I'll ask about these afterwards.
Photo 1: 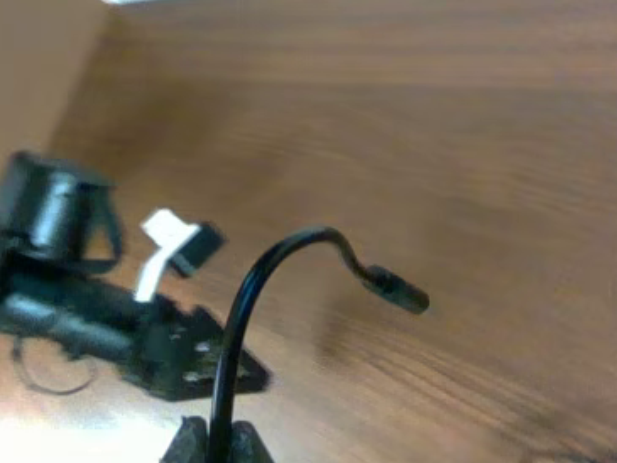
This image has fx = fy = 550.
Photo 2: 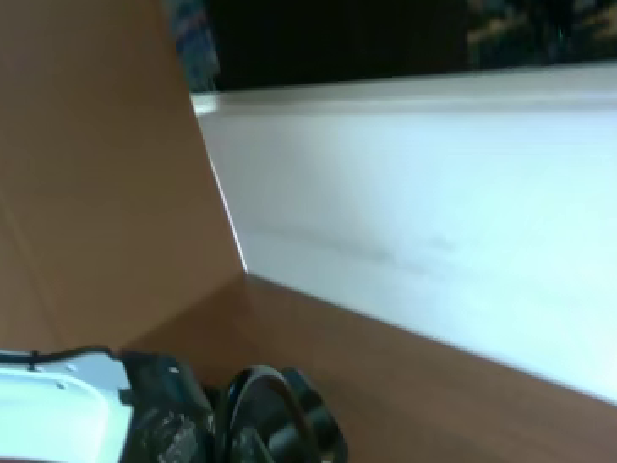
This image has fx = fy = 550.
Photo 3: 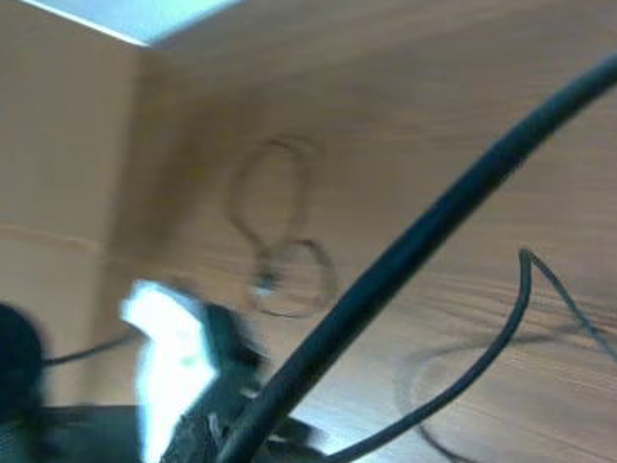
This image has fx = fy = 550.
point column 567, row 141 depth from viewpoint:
46 centimetres
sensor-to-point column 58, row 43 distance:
98 centimetres
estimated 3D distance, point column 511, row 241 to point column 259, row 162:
36 centimetres
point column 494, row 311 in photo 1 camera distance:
44 centimetres
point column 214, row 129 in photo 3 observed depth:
83 centimetres
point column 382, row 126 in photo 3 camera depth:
59 centimetres
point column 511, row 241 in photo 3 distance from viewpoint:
47 centimetres
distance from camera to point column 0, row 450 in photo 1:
71 centimetres
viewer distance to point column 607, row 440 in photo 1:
38 centimetres
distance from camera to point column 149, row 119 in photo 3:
101 centimetres
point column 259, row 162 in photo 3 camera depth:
73 centimetres
